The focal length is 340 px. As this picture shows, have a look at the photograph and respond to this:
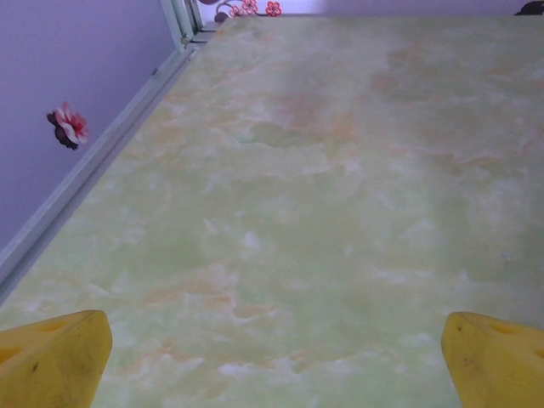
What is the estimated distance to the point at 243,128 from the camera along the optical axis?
269 millimetres

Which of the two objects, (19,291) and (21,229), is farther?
(21,229)

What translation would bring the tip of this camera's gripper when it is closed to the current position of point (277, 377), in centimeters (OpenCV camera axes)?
(0.1, 5.0, 5.6)

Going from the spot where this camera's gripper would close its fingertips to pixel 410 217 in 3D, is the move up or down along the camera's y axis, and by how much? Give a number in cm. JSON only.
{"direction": "up", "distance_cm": 2.2}

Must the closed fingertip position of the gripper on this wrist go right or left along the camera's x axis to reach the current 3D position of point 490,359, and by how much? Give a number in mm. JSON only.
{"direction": "right", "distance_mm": 49}

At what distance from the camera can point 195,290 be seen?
18.4 centimetres

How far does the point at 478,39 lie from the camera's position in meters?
0.315

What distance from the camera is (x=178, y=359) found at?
0.531 feet

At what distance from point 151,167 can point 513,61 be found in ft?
1.035

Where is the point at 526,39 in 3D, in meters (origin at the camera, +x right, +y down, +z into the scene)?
(0.234, -0.151, 0.304)

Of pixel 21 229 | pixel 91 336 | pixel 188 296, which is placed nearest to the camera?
pixel 91 336

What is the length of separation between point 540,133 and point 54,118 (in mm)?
381

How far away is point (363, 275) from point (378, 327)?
1.10 inches

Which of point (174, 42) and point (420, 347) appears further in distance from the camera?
point (174, 42)

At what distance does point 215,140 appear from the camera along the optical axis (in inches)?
10.39

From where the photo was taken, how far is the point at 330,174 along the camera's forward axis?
0.226m

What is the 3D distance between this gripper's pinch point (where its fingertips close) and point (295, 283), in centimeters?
8.6

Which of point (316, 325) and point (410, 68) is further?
point (410, 68)

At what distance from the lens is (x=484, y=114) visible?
0.808ft

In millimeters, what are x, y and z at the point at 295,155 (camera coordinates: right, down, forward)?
(17, -34, 242)

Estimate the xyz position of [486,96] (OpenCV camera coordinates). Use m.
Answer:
(0.168, -0.084, 0.259)

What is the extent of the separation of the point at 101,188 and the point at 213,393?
0.167m

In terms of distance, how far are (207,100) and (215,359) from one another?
223mm

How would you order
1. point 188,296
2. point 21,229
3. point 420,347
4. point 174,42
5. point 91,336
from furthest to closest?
point 174,42 → point 21,229 → point 188,296 → point 420,347 → point 91,336

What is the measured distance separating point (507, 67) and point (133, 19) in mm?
371

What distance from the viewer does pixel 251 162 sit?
243 millimetres

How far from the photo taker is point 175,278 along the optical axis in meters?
0.190
